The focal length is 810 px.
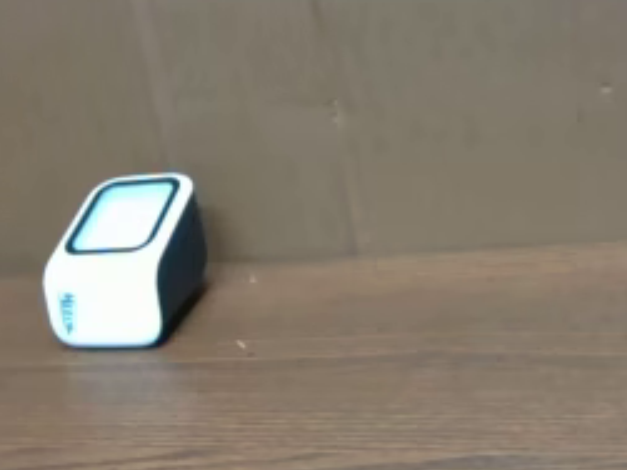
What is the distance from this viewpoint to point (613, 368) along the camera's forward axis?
44.5cm

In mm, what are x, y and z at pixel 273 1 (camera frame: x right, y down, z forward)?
(-28, -167, 595)

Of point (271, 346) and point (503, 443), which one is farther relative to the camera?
point (271, 346)

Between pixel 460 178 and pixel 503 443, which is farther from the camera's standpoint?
pixel 460 178

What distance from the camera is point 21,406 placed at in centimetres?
51.9

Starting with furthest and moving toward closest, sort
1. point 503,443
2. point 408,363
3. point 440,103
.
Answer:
point 440,103, point 408,363, point 503,443

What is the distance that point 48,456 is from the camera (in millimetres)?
461

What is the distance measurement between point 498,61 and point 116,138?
1.028 feet

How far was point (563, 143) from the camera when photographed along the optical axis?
1.895 feet

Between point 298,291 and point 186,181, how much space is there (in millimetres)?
118

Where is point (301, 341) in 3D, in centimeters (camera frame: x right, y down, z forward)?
(-0.8, 7.1, 53.9)

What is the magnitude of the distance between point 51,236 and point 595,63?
1.575 ft

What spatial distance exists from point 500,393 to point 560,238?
20.3cm

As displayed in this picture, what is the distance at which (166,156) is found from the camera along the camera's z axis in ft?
2.202

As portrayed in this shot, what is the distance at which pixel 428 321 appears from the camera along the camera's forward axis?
0.531 metres

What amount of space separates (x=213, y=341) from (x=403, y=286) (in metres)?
0.141

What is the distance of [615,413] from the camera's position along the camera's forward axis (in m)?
0.406

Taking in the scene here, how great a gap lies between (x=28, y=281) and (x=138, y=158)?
15.8 cm

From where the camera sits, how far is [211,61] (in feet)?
2.058

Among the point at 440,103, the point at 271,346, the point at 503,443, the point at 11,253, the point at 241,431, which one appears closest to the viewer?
the point at 503,443

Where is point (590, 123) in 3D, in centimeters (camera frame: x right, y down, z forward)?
(19.4, -7.7, 56.7)

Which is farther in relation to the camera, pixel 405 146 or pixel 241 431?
pixel 405 146

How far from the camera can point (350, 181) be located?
0.633 meters
